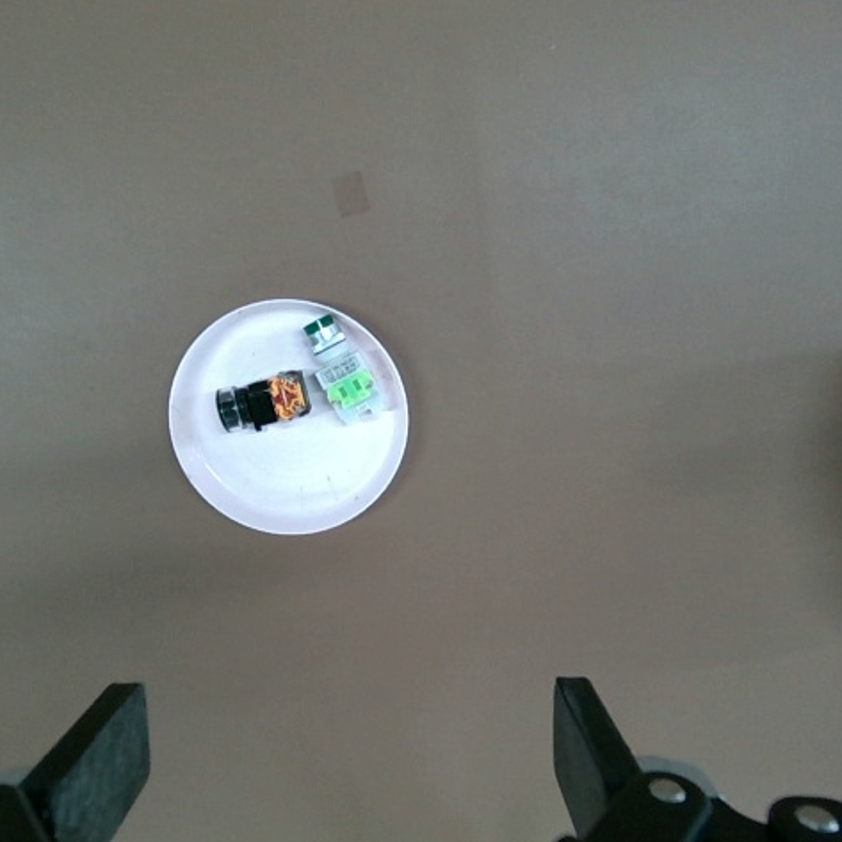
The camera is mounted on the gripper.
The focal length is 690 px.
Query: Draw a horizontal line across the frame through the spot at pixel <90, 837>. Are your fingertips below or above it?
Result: In the frame, the fingertips are above the spot at pixel <90, 837>.
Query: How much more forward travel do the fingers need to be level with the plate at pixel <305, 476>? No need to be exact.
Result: Around 0.39 m to go.
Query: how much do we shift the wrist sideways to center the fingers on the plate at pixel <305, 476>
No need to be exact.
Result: About 0.07 m left, I think.
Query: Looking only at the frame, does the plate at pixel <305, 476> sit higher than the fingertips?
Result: Yes.
